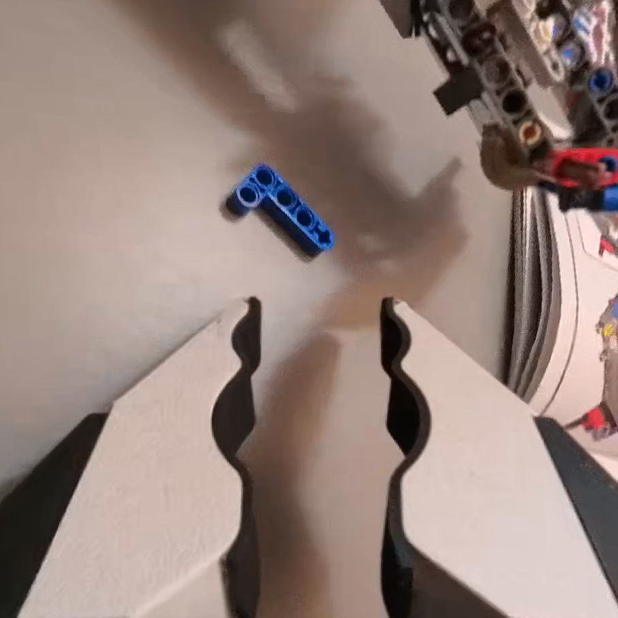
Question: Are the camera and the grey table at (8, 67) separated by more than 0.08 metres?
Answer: yes

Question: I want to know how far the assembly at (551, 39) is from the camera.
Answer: 0.136 metres

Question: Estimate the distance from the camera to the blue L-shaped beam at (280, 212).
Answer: 0.162 metres

